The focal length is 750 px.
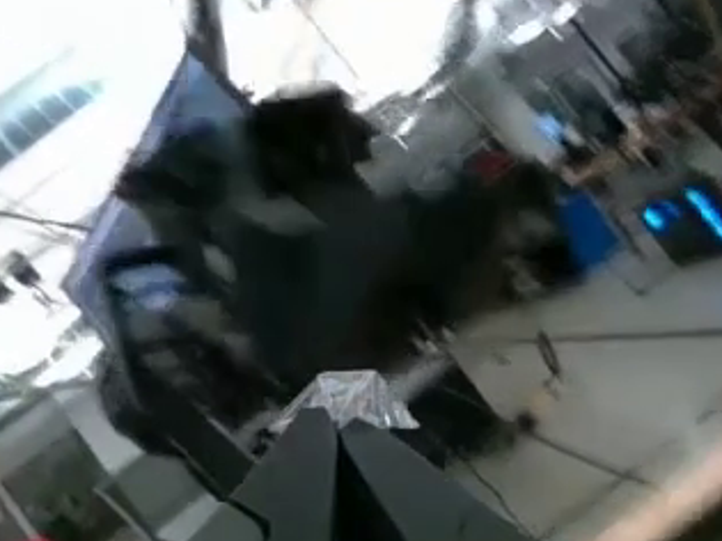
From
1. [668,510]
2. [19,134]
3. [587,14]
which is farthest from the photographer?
[587,14]

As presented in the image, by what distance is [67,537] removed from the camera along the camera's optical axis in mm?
4454

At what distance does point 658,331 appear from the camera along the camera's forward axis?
4.117 metres

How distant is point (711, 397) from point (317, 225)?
10.349 ft

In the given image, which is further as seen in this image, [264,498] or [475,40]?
[475,40]

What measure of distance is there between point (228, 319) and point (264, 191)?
0.063 metres

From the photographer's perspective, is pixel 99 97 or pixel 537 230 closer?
pixel 537 230

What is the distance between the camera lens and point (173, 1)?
2762 mm

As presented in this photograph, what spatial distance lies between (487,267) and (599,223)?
5.454m

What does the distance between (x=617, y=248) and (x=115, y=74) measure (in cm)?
361.7

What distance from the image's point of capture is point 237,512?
0.232 ft

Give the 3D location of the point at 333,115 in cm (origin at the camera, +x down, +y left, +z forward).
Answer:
(-6.2, 1.2, 30.5)

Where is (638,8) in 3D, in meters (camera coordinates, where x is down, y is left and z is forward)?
(-1.627, -1.700, 4.975)

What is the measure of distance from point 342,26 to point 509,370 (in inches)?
95.08

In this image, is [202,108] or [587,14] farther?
[587,14]

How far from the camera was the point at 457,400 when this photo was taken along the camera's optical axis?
4089 millimetres

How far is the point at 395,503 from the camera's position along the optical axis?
0.075 m

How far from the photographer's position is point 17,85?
11.601 ft

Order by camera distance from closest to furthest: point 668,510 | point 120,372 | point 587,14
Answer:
point 120,372, point 668,510, point 587,14

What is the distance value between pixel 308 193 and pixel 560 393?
13.487ft

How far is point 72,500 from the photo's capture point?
14.769 ft

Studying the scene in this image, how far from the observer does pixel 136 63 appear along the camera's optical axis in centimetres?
372.0

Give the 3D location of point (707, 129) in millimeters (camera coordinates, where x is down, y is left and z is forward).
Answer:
(-884, -2164, 5077)
